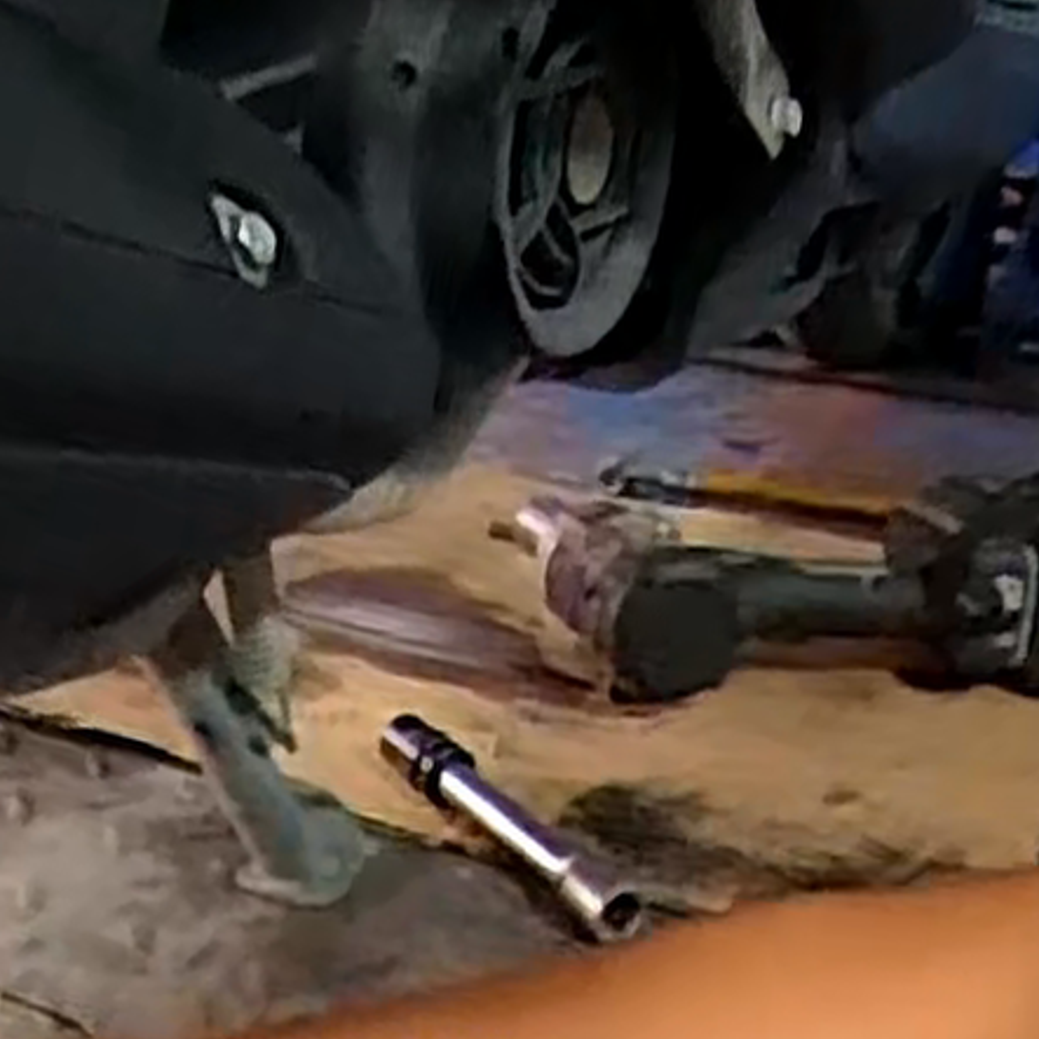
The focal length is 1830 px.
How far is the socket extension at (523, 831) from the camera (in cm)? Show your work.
Edge pixels: (386, 724), (637, 931)
Real size ≈ 12.0 cm
Size in pixels = √((637 - 386)² + (931 - 724)²) = 325 px
Distance = focal length × real size / size in pixels = 1830 × 12.0 / 325 = 67.6 cm
